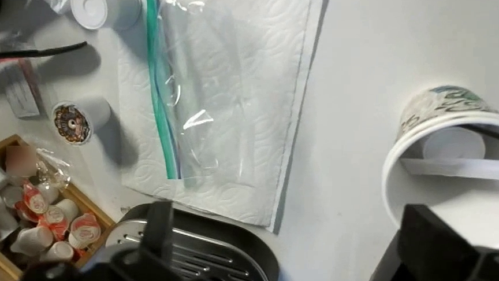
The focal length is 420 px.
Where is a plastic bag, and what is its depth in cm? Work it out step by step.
Pixel: (198, 102)
Endpoints: (185, 4), (212, 176)
Size in pixels = √((212 - 185)² + (176 - 4)²) = 174 px
Real size ≈ 16.8 cm
Distance = focal length · real size / size in pixels = 420 · 16.8 / 174 = 40.6 cm
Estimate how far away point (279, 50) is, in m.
0.36
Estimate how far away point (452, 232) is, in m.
0.13
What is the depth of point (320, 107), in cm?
37.4
